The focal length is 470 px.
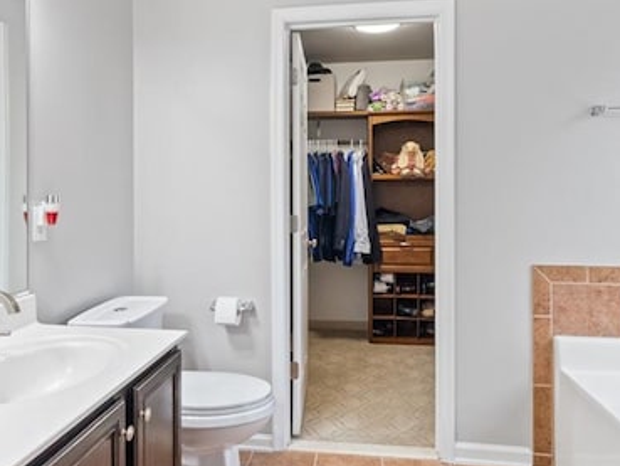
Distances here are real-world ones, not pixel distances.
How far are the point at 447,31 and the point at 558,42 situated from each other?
1.54 ft

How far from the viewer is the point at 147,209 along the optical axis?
2284 mm

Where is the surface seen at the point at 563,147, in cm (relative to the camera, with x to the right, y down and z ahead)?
(109, -37, 207)

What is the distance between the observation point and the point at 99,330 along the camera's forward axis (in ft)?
4.74

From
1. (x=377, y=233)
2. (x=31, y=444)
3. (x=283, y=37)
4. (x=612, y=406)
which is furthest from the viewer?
(x=377, y=233)

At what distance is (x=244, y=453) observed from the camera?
7.34 ft

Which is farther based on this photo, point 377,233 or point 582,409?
point 377,233

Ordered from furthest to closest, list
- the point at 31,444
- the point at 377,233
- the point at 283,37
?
1. the point at 377,233
2. the point at 283,37
3. the point at 31,444

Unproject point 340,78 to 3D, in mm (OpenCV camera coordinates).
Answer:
(247, -1304, 3939)

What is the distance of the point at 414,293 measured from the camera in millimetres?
3892

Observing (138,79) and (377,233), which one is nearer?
(138,79)

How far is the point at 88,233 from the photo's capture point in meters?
1.90

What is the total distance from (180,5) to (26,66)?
94cm

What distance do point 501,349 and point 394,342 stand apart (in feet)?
5.88

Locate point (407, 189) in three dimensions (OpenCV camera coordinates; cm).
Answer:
(83, -38, 409)

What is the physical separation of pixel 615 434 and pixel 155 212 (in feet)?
6.68

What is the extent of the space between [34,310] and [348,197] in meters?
2.47

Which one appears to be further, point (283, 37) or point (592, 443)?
point (283, 37)

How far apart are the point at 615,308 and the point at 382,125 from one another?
7.79ft

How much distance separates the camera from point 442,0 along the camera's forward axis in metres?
2.07

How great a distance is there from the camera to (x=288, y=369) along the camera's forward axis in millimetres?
2266

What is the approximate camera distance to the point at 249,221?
7.32ft

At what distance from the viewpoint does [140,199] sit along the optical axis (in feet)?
7.48
